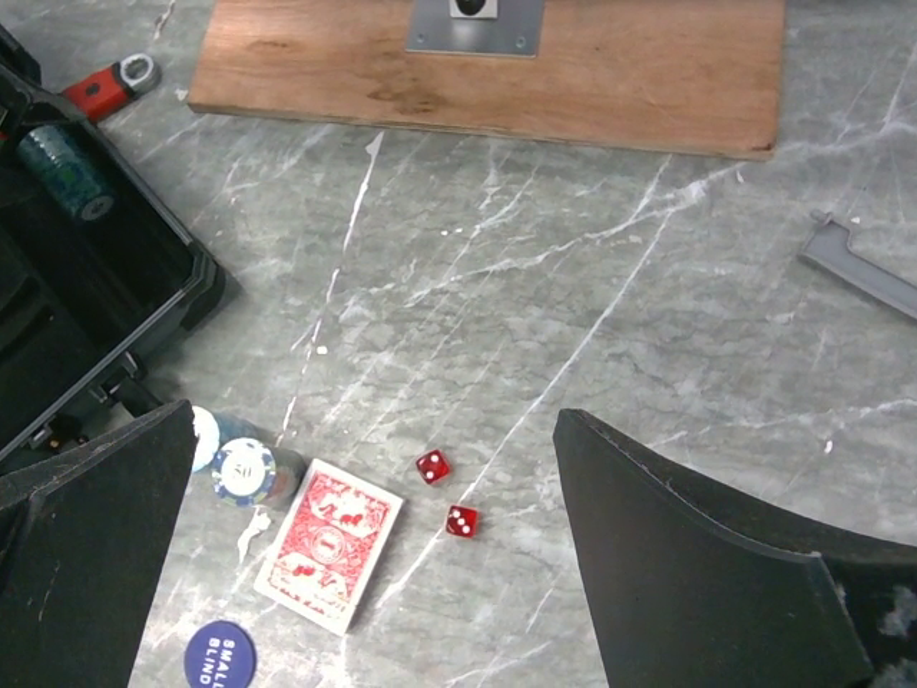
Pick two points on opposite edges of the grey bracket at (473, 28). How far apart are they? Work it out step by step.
Physical span ≈ 9.9 cm
Endpoints: (410, 28), (540, 28)
Span in pixels = 540 - 410 = 130 px
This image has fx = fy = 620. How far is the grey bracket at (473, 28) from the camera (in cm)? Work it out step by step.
Distance from the camera = focal length * physical span / span in pixels = 620 * 9.9 / 130 = 47.2 cm
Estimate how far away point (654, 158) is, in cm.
44.2
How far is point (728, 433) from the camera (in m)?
0.389
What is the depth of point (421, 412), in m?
0.423
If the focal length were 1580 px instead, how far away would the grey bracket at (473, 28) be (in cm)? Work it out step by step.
Distance from the camera = focal length * physical span / span in pixels = 1580 * 9.9 / 130 = 120.3 cm
